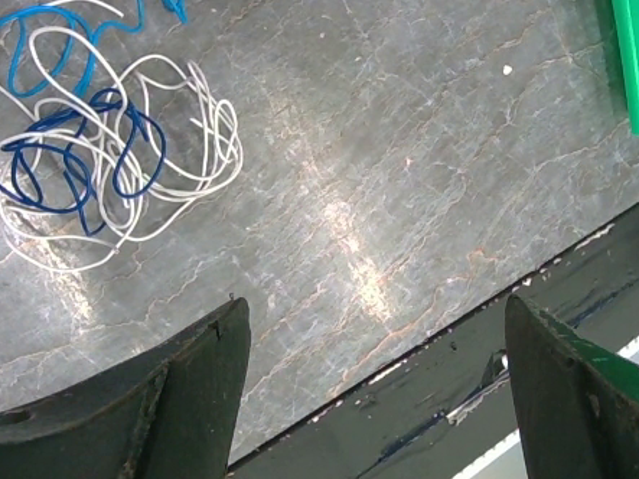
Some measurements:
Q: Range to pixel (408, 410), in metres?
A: The depth is 0.411 m.
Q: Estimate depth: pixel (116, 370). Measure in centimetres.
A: Approximately 10.1 cm.
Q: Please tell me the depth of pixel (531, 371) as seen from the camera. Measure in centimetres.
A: Depth: 11.6 cm.
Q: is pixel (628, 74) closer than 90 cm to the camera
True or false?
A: true
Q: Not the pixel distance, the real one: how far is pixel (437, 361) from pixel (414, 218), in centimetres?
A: Looks like 11.0 cm.
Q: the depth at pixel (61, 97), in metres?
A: Looks like 0.304 m.
